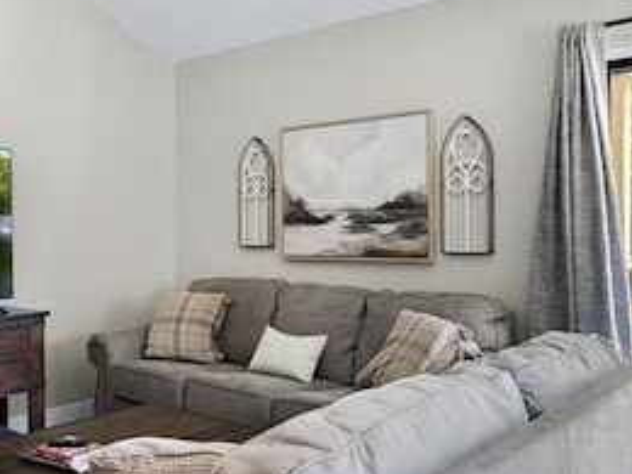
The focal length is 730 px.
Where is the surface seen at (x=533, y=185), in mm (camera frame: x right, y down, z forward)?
(1062, -248, 3559)

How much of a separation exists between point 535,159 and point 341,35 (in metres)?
1.46

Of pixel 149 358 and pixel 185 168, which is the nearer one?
pixel 149 358

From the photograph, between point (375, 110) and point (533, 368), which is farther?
point (375, 110)

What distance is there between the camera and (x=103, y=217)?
15.4ft

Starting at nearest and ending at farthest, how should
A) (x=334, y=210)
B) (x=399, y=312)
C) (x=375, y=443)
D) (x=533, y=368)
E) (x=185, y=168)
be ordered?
(x=375, y=443), (x=533, y=368), (x=399, y=312), (x=334, y=210), (x=185, y=168)

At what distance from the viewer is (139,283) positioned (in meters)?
4.90

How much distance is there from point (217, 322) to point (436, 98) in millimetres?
1794

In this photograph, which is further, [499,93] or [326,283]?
[326,283]

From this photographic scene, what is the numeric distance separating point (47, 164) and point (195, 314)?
4.20ft

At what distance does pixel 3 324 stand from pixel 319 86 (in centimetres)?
224

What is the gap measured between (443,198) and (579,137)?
2.71 feet

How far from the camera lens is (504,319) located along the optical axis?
11.5 ft

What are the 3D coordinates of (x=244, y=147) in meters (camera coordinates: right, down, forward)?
(-0.47, -0.59, 4.78)

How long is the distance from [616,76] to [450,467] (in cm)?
269

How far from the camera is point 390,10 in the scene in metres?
4.10

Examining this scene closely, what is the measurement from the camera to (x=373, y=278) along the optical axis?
4.21 metres

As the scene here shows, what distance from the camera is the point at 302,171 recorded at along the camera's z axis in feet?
14.7

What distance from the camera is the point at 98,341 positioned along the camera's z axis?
4.17 meters

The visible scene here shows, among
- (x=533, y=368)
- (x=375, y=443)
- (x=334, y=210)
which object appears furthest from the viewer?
(x=334, y=210)

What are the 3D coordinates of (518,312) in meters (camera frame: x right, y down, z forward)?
(1.01, 0.37, 3.61)

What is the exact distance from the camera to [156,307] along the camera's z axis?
183 inches

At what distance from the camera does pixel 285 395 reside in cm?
342
